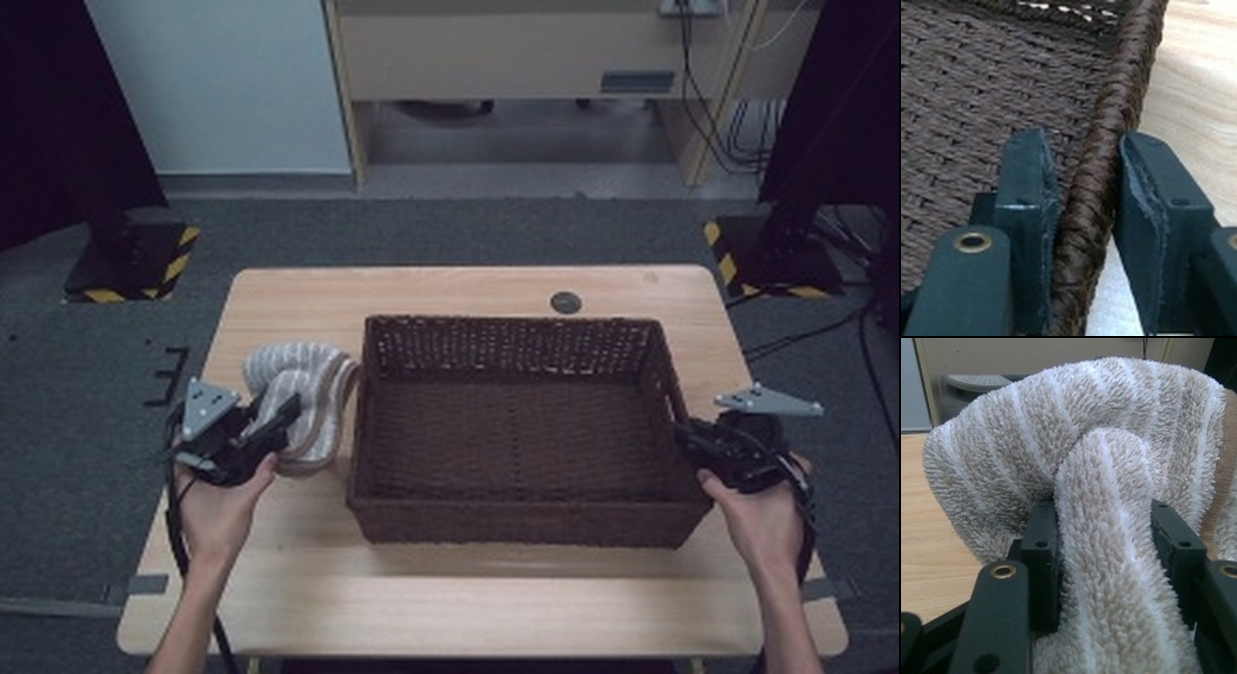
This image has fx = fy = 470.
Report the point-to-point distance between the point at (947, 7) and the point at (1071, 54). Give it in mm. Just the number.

84

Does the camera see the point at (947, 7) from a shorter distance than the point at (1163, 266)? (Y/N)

N

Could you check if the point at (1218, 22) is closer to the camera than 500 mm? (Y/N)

Y

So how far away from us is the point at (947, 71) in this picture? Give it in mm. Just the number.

247

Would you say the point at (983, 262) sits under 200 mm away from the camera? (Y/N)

Y

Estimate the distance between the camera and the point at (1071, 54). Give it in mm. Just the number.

248

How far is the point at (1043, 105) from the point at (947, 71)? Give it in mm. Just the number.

59

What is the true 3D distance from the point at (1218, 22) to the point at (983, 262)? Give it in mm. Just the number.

267

